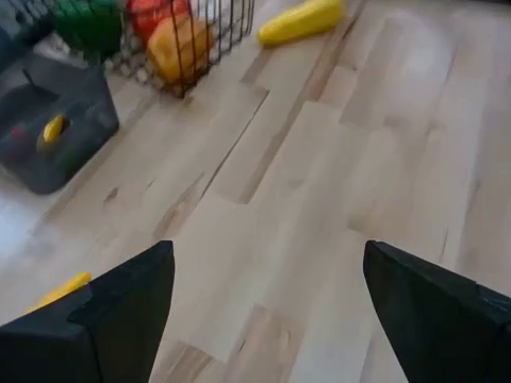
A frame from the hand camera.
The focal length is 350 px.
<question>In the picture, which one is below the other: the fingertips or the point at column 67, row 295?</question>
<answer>the point at column 67, row 295</answer>
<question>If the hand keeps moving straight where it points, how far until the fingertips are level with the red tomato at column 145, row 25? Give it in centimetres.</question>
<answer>36.7 cm</answer>
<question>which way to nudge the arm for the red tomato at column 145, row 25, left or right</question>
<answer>left</answer>
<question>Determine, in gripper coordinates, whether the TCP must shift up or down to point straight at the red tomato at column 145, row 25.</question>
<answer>up</answer>
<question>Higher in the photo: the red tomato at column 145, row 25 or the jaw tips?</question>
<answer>the red tomato at column 145, row 25</answer>
